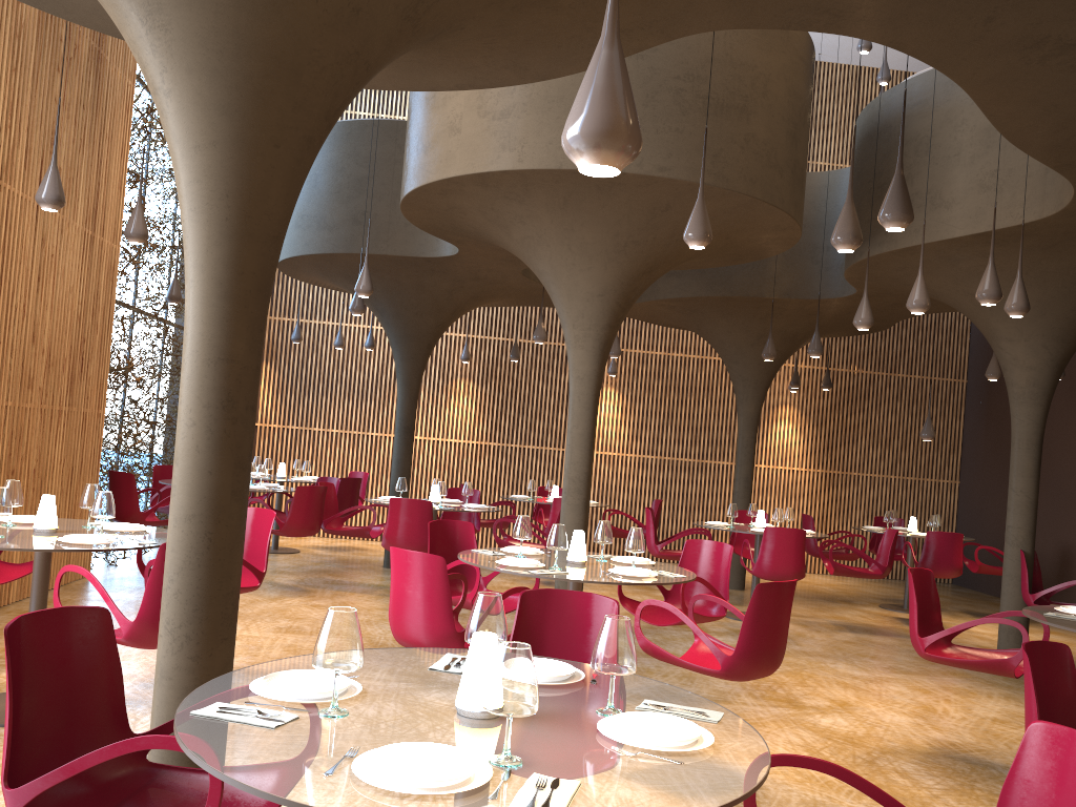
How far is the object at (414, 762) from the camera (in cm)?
220.0
